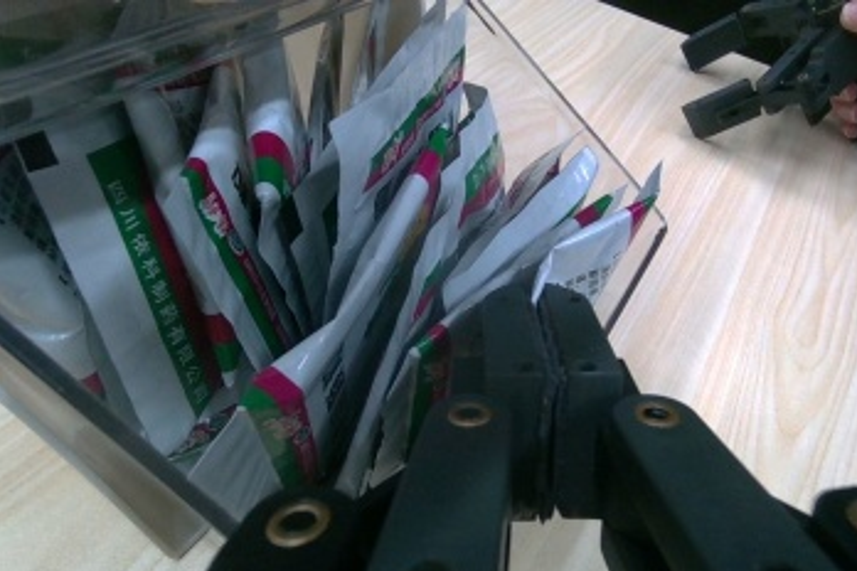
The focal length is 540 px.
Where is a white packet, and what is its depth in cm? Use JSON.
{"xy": [82, 161], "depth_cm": 8.8}
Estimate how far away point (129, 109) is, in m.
0.095
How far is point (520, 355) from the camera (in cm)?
8.4
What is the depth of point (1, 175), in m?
0.082
